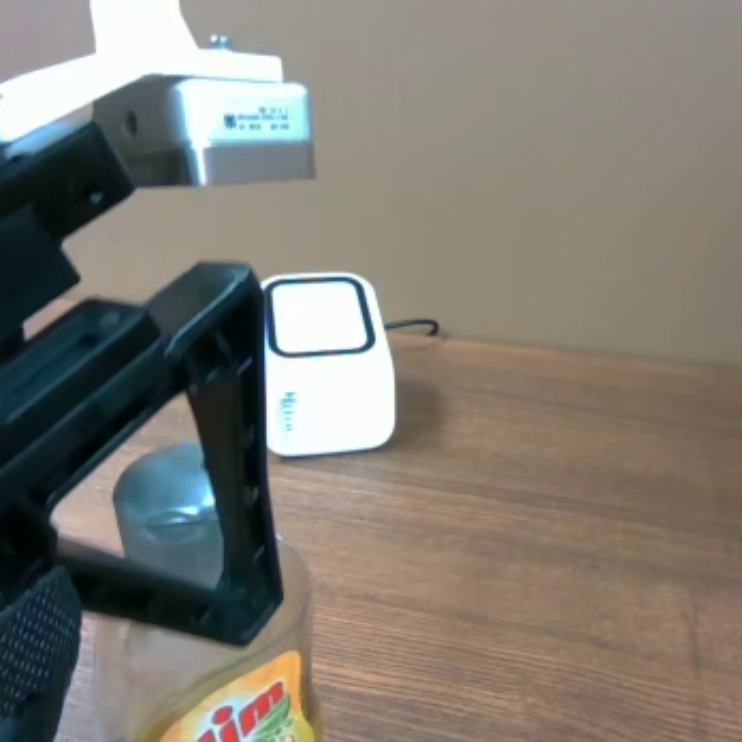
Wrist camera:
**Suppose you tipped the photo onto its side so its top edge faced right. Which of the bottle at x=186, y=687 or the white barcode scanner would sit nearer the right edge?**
the white barcode scanner

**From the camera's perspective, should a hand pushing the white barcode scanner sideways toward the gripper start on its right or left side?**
left

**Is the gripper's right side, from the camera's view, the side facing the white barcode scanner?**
no

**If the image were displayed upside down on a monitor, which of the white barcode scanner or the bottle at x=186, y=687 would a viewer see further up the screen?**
the bottle

